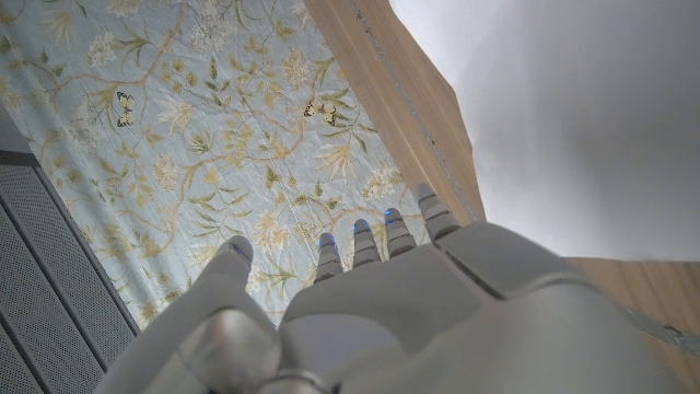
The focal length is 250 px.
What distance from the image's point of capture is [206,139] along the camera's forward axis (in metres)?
0.634

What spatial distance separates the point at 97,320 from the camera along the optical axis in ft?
3.938

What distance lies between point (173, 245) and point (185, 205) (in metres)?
0.106

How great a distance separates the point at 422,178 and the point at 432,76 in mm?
230

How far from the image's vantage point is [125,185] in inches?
25.50

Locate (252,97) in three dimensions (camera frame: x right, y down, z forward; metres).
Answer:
(-0.235, -0.245, 0.623)

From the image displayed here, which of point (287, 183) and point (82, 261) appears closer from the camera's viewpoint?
point (287, 183)

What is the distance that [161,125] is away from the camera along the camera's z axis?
63.6cm

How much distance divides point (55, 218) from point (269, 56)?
1525mm

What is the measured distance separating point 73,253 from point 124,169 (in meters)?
1.063

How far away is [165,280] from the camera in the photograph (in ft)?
2.152

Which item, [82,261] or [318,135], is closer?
[318,135]

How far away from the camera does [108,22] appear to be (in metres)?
0.629

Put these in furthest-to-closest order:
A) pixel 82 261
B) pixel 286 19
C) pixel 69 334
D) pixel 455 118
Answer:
pixel 82 261 → pixel 69 334 → pixel 286 19 → pixel 455 118

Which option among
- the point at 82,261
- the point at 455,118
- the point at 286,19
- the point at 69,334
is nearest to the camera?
the point at 455,118

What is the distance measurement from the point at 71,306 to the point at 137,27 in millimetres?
1248

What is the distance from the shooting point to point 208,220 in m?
0.644

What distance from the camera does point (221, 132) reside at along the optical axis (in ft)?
2.071

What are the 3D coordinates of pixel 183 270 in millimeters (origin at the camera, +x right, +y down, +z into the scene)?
(-431, 167, 654)

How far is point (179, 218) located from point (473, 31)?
2.373 ft

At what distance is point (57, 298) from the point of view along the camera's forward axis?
1118 millimetres

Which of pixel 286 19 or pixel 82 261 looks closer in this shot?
pixel 286 19

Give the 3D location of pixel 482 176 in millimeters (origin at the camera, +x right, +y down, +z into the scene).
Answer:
(108, -19, 191)
